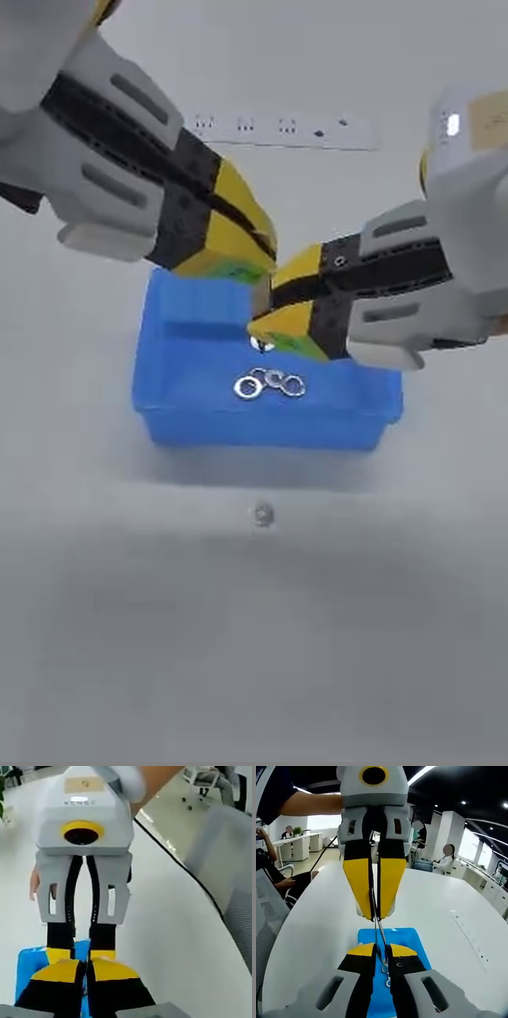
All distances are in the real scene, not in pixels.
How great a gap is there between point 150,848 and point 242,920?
0.30 m

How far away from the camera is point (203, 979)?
0.26 m

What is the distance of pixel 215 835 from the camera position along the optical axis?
15.14 inches

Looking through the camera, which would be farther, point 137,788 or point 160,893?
point 160,893

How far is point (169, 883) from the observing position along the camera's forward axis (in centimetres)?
41.1

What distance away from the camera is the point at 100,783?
0.11 metres

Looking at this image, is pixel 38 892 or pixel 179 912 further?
pixel 179 912

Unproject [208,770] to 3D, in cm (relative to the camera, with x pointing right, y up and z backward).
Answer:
(110.6, 141.0, -191.0)

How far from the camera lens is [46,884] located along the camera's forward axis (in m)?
0.16

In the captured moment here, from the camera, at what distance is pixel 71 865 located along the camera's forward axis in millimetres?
161

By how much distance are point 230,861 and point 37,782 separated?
61.25 inches

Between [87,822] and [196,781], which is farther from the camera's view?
[196,781]

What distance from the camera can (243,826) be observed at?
0.32 m

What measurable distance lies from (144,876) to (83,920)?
0.17m

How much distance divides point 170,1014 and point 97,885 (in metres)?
0.12

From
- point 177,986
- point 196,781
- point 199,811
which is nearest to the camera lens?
point 177,986

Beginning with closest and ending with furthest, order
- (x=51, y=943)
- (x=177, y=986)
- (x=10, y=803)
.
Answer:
(x=51, y=943), (x=177, y=986), (x=10, y=803)

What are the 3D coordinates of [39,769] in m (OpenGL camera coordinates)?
(-2.576, 3.886, -4.846)

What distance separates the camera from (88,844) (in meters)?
0.13

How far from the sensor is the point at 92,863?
0.555ft

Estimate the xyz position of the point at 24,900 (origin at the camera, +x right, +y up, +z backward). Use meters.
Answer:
(-0.219, -0.023, -0.386)

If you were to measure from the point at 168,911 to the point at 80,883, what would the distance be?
0.650 feet

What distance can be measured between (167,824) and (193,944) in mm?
2211
